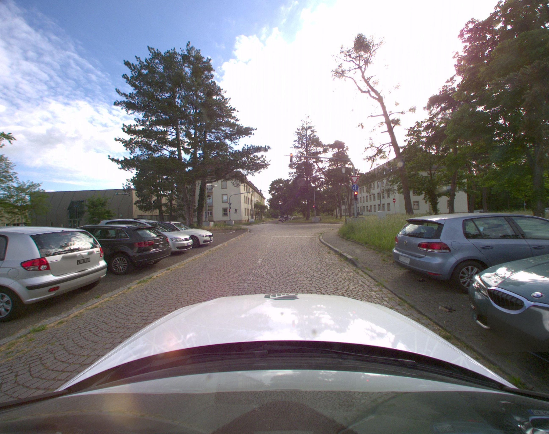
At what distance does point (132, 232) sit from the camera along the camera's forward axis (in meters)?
6.29

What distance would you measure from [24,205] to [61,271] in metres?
43.4

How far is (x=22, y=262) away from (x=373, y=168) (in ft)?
88.5

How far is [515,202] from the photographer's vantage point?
6333 cm

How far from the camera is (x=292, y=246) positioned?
1034cm

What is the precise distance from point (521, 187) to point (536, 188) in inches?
114

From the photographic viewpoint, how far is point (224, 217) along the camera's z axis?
5267 cm

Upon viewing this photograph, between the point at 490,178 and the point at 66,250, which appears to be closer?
the point at 66,250

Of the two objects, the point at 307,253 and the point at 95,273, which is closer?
the point at 95,273

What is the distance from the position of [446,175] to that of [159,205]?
162ft

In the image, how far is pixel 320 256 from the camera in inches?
306

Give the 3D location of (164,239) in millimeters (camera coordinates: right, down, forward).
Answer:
(-3836, 772, 6912)

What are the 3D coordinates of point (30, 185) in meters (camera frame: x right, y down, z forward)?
(-38.09, -4.55, 31.59)

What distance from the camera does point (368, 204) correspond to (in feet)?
233

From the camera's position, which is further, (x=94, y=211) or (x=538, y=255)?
(x=94, y=211)

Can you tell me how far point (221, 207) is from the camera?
2075 inches

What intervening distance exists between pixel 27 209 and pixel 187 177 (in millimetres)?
31440

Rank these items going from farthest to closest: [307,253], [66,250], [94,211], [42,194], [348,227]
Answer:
[94,211] → [42,194] → [348,227] → [307,253] → [66,250]

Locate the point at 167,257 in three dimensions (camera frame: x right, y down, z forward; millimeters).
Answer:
(-3922, 1441, 7243)

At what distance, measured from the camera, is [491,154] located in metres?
16.7

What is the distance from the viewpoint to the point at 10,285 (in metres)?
3.40

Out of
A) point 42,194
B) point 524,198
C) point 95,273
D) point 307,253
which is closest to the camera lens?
point 95,273

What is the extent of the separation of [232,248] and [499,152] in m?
21.0
